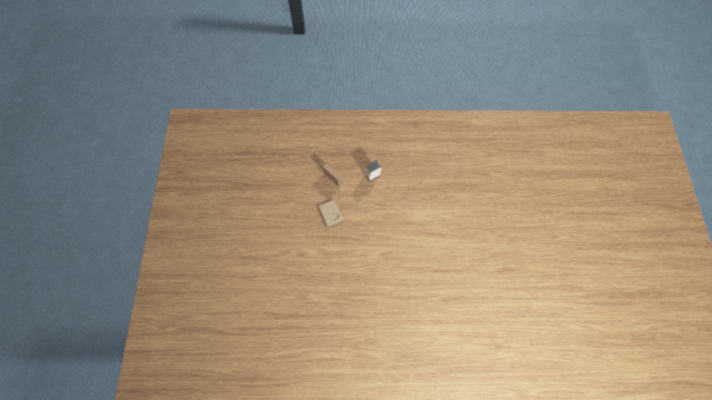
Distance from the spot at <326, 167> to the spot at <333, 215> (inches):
5.3
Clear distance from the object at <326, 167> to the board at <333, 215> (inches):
1.7
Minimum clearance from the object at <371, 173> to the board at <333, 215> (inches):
4.5
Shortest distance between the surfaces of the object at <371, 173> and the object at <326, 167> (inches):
2.7
